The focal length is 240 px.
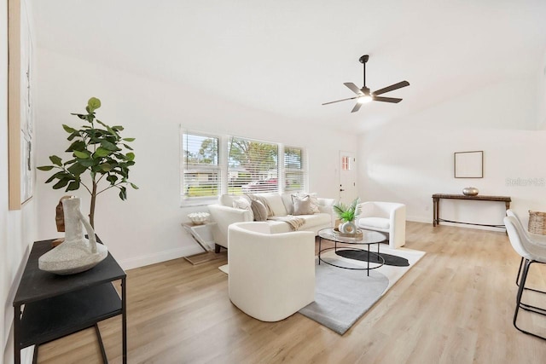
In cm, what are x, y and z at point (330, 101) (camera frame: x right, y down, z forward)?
(114, -160, 476)

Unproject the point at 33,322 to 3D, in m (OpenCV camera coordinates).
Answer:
(-1.15, 0.68, 1.16)

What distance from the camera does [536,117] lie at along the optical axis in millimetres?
4777

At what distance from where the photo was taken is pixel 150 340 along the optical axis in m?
1.77

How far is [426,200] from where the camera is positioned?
20.3 ft

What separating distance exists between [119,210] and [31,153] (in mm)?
1258

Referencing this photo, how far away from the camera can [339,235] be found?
3.07 metres

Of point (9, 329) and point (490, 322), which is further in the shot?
point (490, 322)

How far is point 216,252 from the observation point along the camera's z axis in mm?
3732

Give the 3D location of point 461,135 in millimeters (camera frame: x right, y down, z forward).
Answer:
(4449, -1085, 5664)

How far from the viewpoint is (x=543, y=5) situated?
284 centimetres

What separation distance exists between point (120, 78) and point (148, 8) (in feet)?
3.86

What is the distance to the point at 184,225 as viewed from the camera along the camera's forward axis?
11.2ft

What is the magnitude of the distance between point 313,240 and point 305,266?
0.78 ft

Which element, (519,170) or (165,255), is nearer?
(165,255)

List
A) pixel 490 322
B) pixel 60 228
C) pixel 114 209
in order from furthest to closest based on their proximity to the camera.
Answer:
1. pixel 114 209
2. pixel 490 322
3. pixel 60 228

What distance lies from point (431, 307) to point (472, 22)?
351 cm

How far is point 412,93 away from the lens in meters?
5.03

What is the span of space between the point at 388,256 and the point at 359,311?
176 cm

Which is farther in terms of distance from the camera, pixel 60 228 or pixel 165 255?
pixel 165 255

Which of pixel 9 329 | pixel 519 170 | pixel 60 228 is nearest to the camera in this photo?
pixel 9 329

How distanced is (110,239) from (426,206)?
6748 mm

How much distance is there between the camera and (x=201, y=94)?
3820 millimetres
